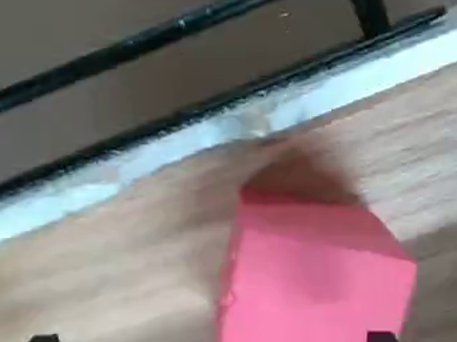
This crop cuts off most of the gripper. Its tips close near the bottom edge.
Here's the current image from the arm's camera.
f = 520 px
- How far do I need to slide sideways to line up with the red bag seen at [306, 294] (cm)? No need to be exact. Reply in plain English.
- Taken left-right from the claw, the red bag seen at [306, 294] is located 3 cm to the right.
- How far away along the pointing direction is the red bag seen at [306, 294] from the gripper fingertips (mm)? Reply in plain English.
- Projected onto the approach axis, the distance from the fingertips to the red bag seen at [306, 294] comes to 16 mm.
